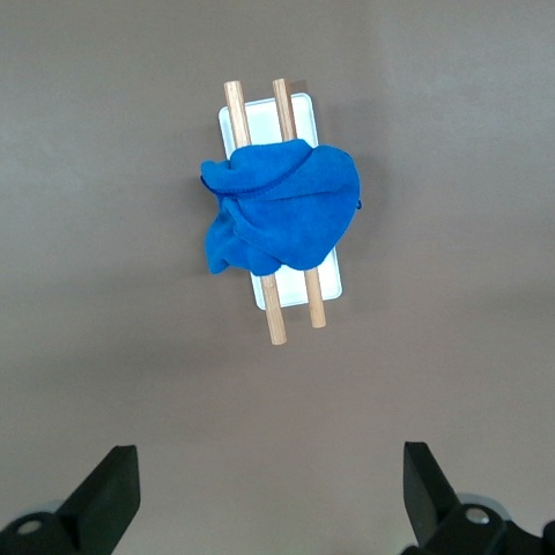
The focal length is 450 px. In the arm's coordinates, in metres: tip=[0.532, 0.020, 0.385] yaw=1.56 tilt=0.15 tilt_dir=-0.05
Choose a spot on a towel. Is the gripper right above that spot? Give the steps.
Towel: pixel (287, 195)
Where the gripper would land: (295, 259)
Error right in the image ≈ -0.002 m
Error up in the image ≈ 0.081 m
Image right, in the arm's axes = (cos(yaw), sin(yaw)) = (cos(1.56), sin(1.56)) = (0.011, 1.000)
Image up, in the arm's axes = (-sin(yaw), cos(yaw)) = (-1.000, 0.011)
Move = error right × image right + error up × image up = -0.002 × (0.011, 1.000) + 0.081 × (-1.000, 0.011) = (-0.081, -0.001) m
Goal = tip + move = (0.532, 0.020) + (-0.081, -0.001) = (0.451, 0.019) m
Distance to move = √((-0.081)² + (-0.001)²) = 0.081 m
Lined up (within 0.02 m)? 0.081 ≥ 0.02, so no
